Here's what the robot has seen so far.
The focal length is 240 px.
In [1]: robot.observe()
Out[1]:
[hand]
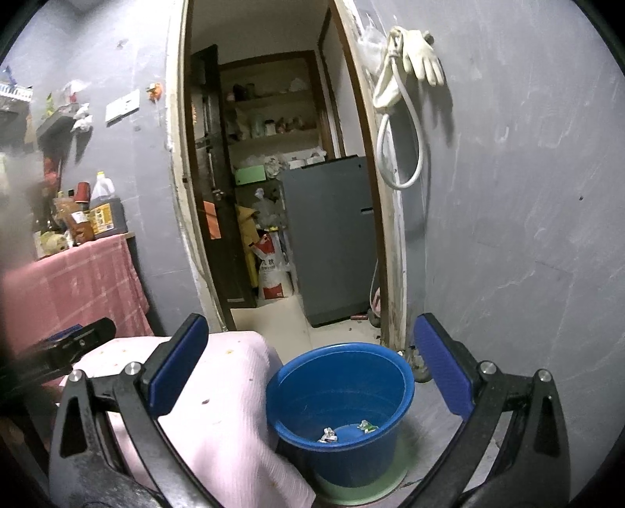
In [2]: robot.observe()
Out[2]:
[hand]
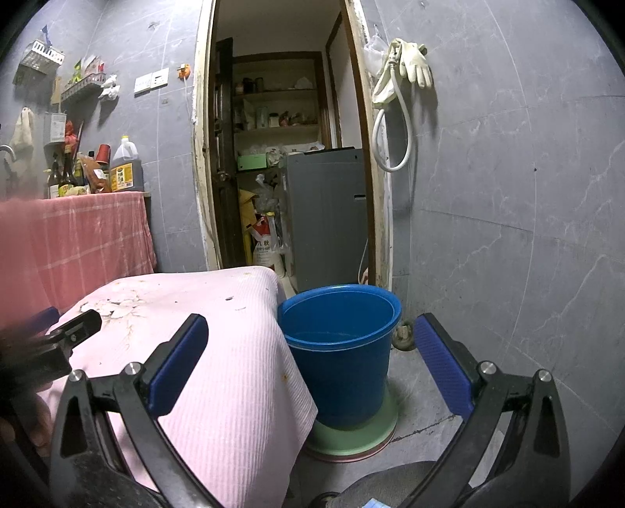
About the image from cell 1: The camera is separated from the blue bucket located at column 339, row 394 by 50.0 cm.
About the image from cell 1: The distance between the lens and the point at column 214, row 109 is 137.1 cm.
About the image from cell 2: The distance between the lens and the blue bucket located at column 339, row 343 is 35.3 cm.
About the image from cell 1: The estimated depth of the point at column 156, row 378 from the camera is 6.0 cm.
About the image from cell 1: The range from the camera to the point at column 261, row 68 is 171.7 cm.
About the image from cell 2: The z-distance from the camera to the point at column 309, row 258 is 133.8 cm.
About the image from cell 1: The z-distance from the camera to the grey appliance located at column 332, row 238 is 118.5 cm.
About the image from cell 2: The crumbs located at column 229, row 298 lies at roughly 35.9 cm from the camera.
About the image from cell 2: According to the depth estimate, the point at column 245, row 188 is 186.4 cm from the camera.
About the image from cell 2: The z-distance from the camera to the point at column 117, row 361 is 19.2 cm.
